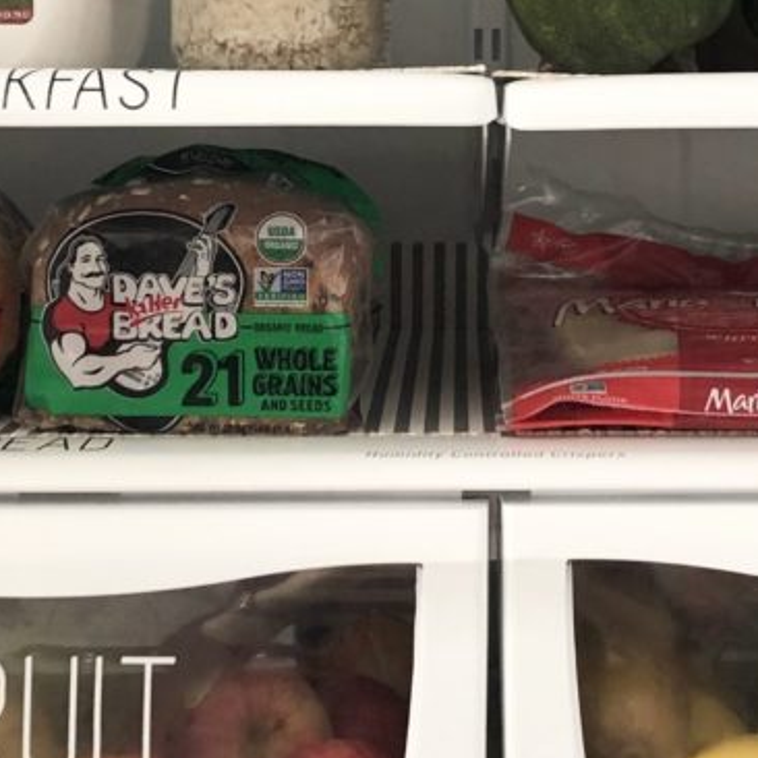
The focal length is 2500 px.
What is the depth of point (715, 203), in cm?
149.6
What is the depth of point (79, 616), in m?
1.164
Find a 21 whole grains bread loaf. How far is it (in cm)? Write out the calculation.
Position in the image: (203, 295)
Edges: (30, 330), (373, 266)
Size in pixels = sqrt((373 - 30)**2 + (330 - 266)**2) = 349 px
Physical size ~ 16.9 cm
Distance = focal length * physical size / size in pixels = 2500 * 16.9 / 349 = 121.1 cm
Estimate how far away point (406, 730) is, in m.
1.162
